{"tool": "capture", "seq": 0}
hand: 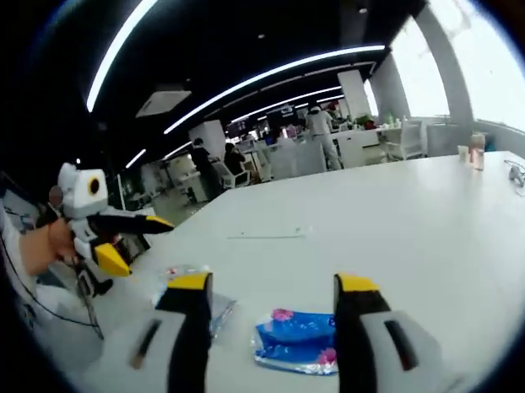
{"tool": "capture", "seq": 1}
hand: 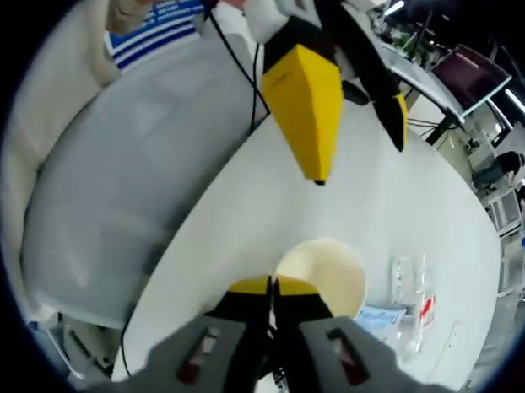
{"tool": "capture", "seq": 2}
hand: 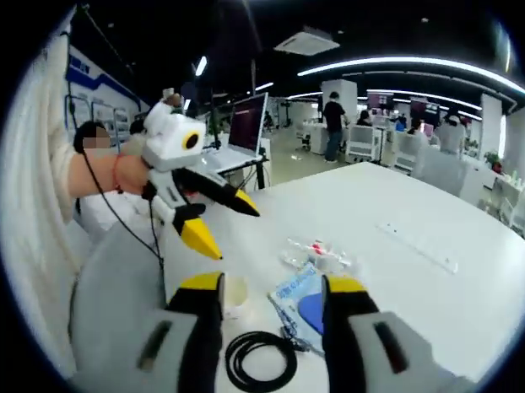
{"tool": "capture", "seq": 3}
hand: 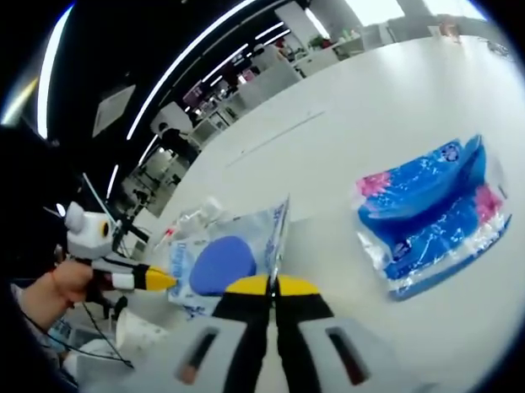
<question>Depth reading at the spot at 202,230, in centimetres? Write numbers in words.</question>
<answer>twenty-nine centimetres</answer>
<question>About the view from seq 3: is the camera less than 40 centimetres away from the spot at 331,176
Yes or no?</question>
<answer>yes</answer>
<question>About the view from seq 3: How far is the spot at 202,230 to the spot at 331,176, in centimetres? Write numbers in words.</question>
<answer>twenty-two centimetres</answer>
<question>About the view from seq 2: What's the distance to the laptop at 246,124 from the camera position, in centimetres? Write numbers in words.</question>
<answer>seventy centimetres</answer>
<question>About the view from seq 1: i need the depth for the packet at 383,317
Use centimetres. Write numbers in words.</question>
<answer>fourteen centimetres</answer>
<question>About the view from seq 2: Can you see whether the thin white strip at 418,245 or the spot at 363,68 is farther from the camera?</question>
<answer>the spot at 363,68</answer>
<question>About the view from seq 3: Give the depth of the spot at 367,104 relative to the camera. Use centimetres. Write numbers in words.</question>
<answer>twenty-five centimetres</answer>
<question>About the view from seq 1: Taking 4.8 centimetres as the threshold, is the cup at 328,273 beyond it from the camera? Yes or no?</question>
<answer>yes</answer>
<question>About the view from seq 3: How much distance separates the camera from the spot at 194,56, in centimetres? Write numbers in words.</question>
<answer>three hundred forty-seven centimetres</answer>
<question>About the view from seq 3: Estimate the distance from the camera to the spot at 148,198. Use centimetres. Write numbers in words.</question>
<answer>five hundred centimetres</answer>
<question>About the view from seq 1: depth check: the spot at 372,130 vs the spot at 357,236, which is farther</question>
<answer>the spot at 372,130</answer>
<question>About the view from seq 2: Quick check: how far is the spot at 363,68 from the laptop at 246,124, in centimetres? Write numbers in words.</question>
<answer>five hundred thirty-three centimetres</answer>
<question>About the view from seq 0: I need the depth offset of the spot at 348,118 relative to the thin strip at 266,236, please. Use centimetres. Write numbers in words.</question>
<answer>four hundred nine centimetres</answer>
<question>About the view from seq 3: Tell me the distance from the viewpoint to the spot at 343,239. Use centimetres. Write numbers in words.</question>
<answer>fourteen centimetres</answer>
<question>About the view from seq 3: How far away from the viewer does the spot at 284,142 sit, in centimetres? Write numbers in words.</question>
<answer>thirty-four centimetres</answer>
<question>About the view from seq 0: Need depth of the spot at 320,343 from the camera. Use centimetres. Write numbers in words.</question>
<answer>eighteen centimetres</answer>
